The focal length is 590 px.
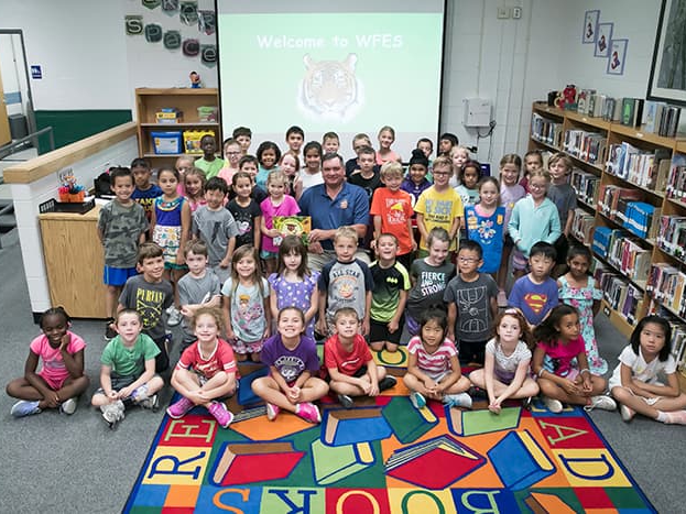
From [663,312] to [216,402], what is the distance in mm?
3179

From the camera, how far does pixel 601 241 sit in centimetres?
509

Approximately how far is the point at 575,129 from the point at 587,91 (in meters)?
0.43

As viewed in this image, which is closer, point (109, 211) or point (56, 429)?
point (56, 429)

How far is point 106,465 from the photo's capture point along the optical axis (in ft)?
10.1

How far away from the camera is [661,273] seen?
162 inches

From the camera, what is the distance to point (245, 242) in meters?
4.46

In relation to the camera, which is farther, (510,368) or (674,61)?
(674,61)

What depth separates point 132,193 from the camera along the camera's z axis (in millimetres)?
4620

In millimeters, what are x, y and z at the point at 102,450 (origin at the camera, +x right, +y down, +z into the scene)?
(-1295, 1046, 3184)

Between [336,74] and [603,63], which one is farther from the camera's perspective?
[336,74]

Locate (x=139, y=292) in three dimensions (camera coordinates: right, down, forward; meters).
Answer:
(-1.33, 0.23, 3.84)

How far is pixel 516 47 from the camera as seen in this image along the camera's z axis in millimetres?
7212

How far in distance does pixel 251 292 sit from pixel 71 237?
164 centimetres

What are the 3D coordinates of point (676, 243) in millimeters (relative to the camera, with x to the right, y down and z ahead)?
(2290, -91, 3979)

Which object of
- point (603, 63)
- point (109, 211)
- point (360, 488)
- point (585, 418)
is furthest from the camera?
point (603, 63)

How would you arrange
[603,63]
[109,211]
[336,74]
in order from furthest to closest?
[336,74], [603,63], [109,211]

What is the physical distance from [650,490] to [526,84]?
560 cm

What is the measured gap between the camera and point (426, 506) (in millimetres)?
2765

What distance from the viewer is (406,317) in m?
4.31

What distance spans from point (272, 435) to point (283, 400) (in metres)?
0.22

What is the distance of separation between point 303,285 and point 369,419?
100cm

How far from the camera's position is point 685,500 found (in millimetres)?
2859
